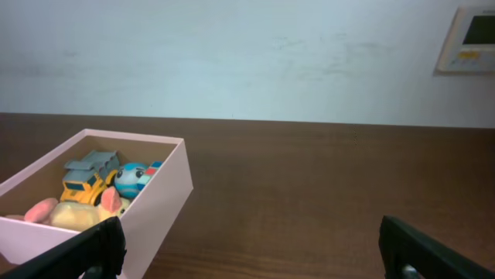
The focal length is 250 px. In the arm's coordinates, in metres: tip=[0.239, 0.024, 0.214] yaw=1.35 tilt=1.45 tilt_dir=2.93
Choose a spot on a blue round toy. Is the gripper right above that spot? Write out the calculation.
Blue round toy: at (133, 170)
Where the gripper would land: below the image
Offset right in the image ≈ -0.185 m
Offset up in the image ≈ 0.250 m
Image right, in the arm's axes = (cos(yaw), sin(yaw)) = (cos(1.35), sin(1.35)) = (0.219, 0.976)
Image up, in the arm's axes = (-sin(yaw), cos(yaw)) = (-0.976, 0.219)
Move = offset right × image right + offset up × image up = -0.185 × (0.219, 0.976) + 0.250 × (-0.976, 0.219) = (-0.285, -0.126) m
Goal = tip + move = (0.239, 0.024) + (-0.285, -0.126) = (-0.046, -0.102) m
Distance to move = √((-0.285)² + (-0.126)²) = 0.312 m
Lined up (within 0.02 m)? 0.312 ≥ 0.02, so no
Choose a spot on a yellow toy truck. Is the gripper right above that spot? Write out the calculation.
Yellow toy truck: at (90, 177)
Where the gripper would land: below the image
Offset right in the image ≈ -0.240 m
Offset up in the image ≈ 0.225 m
Image right, in the arm's axes = (cos(yaw), sin(yaw)) = (cos(1.35), sin(1.35)) = (0.219, 0.976)
Image up, in the arm's axes = (-sin(yaw), cos(yaw)) = (-0.976, 0.219)
Move = offset right × image right + offset up × image up = -0.240 × (0.219, 0.976) + 0.225 × (-0.976, 0.219) = (-0.272, -0.185) m
Goal = tip + move = (0.239, 0.024) + (-0.272, -0.185) = (-0.033, -0.161) m
Distance to move = √((-0.272)² + (-0.185)²) = 0.329 m
Lined up (within 0.02 m)? 0.329 ≥ 0.02, so no
